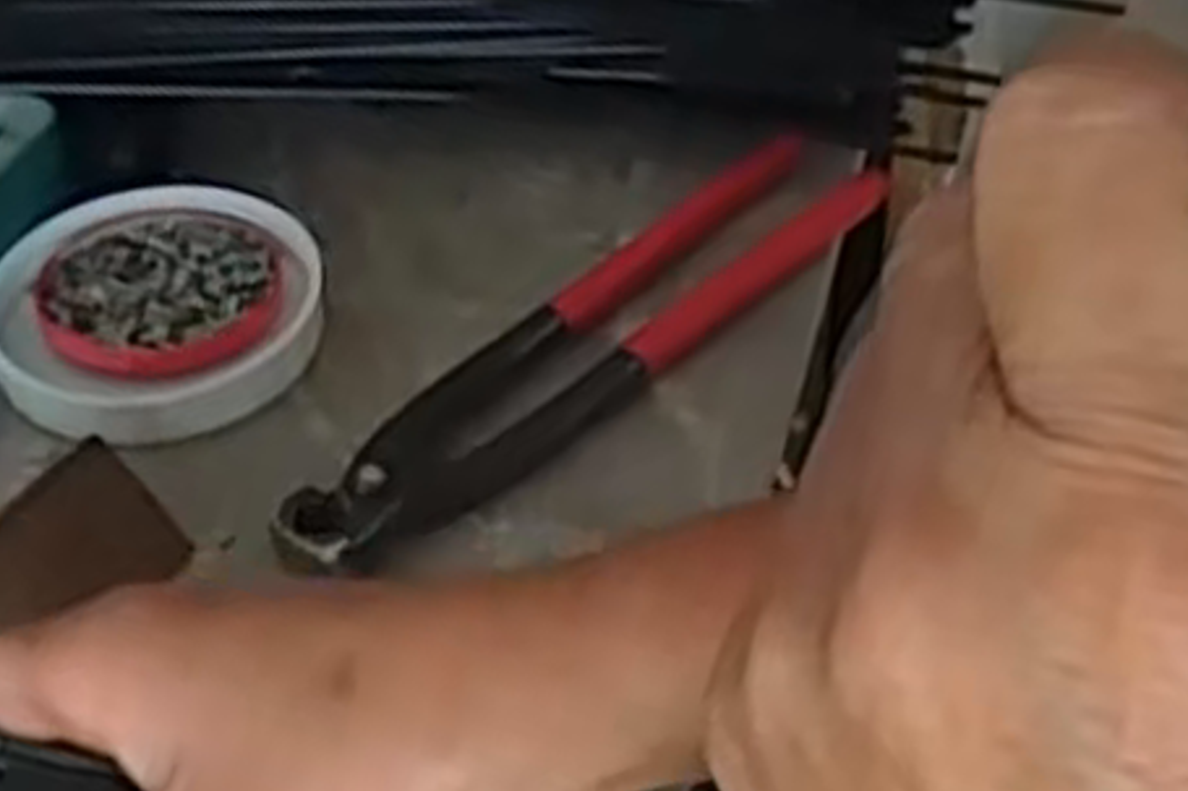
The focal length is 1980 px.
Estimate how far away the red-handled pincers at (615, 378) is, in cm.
49.0
